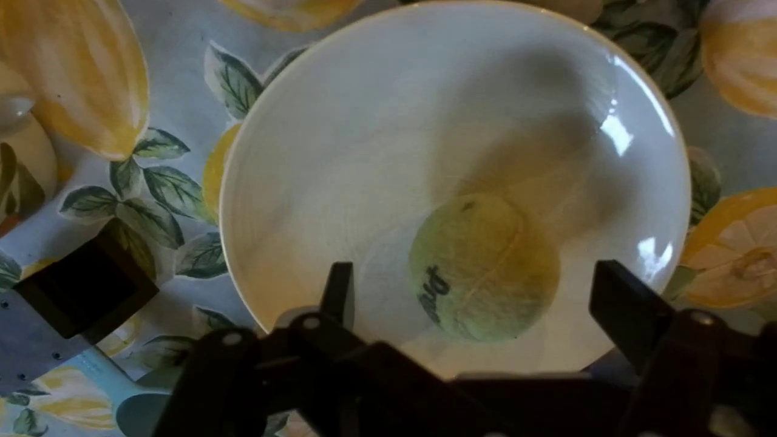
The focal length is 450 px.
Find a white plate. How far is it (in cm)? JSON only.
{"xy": [459, 98], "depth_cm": 19.6}
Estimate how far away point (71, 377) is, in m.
0.31
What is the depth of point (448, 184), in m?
0.22
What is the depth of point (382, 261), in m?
0.24
